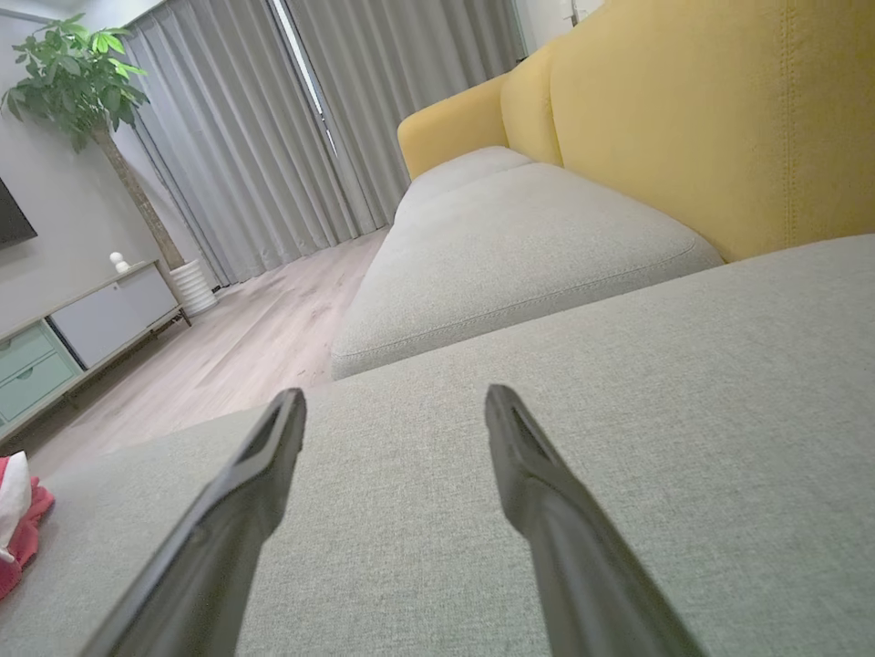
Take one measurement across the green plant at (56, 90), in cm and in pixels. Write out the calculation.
Physical size ≈ 71.4 cm
Endpoints: (11, 112), (119, 60)
Apparent size = √((119 − 11)² + (112 − 60)²) = 120 px
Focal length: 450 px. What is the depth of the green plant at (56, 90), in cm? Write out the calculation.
Distance from the camera = focal length × physical size ÷ apparent size = 450 × 71.4 ÷ 120 = 267.8 cm
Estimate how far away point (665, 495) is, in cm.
22.7
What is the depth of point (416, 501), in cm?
27.6
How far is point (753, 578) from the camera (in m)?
0.18
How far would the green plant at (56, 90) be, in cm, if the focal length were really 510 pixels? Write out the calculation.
Distance from the camera = focal length × physical size ÷ apparent size = 510 × 71.4 ÷ 120 = 303.4 cm
